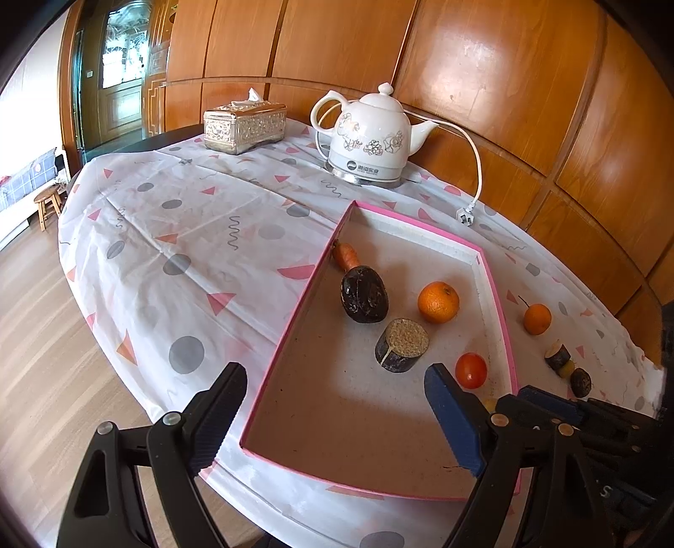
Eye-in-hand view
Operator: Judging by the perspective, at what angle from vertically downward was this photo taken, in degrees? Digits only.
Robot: 48
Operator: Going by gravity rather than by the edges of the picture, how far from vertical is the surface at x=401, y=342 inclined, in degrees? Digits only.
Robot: 85
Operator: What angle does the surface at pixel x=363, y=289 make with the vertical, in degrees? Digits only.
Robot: 58
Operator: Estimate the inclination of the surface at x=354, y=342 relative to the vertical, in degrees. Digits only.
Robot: 89
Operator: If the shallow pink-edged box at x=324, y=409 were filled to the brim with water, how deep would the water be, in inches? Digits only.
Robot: 1.0
